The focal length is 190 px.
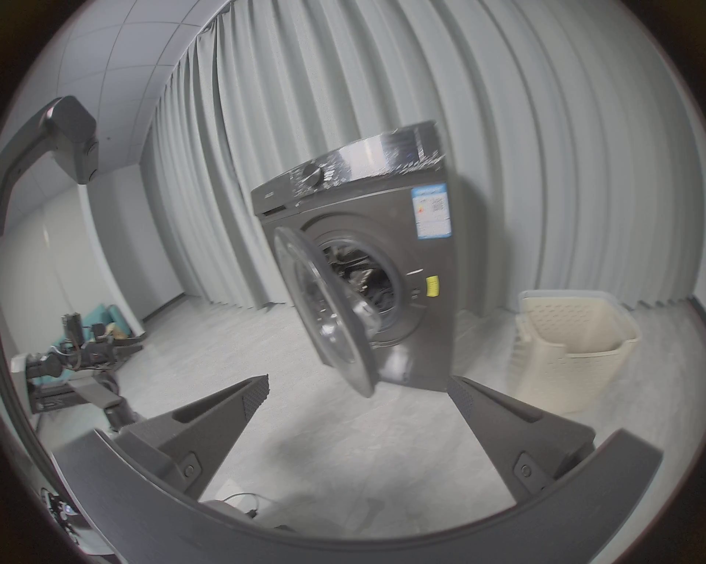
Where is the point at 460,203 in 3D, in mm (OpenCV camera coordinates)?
(503, -367, 782)

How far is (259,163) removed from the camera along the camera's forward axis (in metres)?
1.04

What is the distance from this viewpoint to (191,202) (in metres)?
1.34

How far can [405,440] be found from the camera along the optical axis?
1.697 feet

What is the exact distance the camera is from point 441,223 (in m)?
0.37

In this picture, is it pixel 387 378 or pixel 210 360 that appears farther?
pixel 210 360

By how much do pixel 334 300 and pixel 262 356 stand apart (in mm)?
1074

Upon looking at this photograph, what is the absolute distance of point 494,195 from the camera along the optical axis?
0.67 meters

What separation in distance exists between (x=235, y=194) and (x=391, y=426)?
167.2cm

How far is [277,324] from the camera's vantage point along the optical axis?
1.42 meters

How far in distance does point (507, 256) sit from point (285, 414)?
1284 millimetres

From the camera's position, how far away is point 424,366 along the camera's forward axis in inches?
23.44

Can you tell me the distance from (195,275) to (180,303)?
1.55m

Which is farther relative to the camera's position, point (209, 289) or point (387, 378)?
point (209, 289)

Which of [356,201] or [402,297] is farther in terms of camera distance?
[402,297]

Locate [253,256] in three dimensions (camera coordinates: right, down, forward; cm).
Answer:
(-82.2, -21.0, 147.4)

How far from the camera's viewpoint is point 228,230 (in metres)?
1.31
